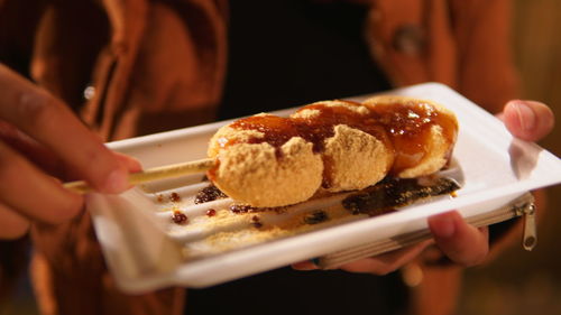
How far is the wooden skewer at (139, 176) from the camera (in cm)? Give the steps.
Edges: (65, 188), (215, 162)
Real size ≈ 6.1 cm
Size in the image = √((215 - 65)² + (188 - 162)²) = 152 px
Focal length ≈ 920 px
Depth = focal length · real size / size in the image = 920 · 6.1 / 152 = 36.9 cm
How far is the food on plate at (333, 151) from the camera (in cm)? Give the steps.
Edges: (207, 173), (457, 123)
Real size ≈ 10.7 cm
Size in the image = √((457 - 207)² + (173 - 123)²) = 255 px
Depth = focal length · real size / size in the image = 920 · 10.7 / 255 = 38.6 cm
